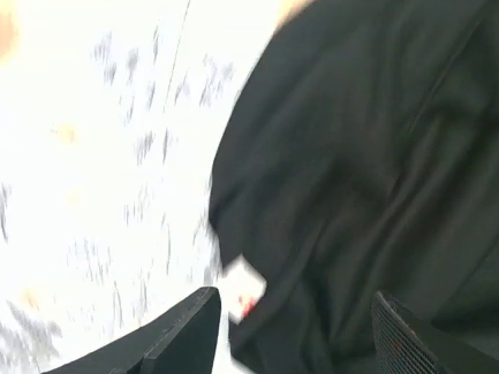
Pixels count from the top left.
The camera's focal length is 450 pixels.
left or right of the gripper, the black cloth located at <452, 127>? right
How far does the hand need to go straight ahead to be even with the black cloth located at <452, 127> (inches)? 5.5
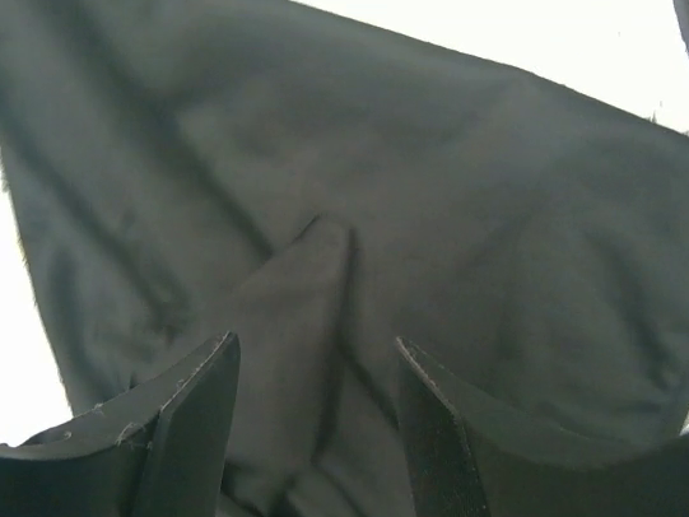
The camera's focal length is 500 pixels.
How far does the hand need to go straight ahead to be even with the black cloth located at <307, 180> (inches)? 4.1
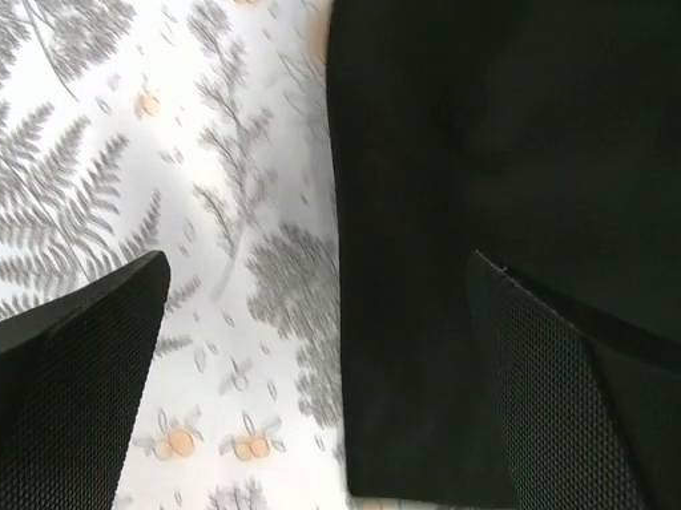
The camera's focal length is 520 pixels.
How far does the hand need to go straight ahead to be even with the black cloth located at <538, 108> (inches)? 3.4
